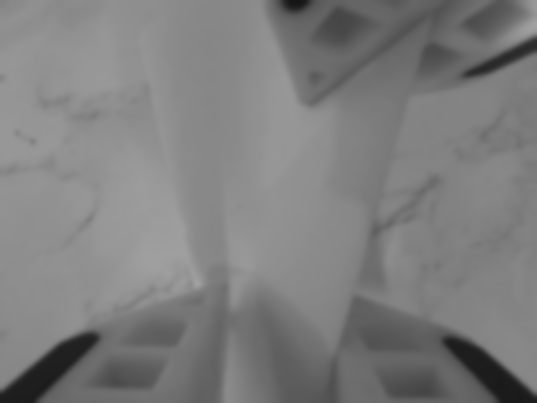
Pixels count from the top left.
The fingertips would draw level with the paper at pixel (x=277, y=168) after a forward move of 0.8 cm.
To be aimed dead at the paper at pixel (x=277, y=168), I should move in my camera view up.
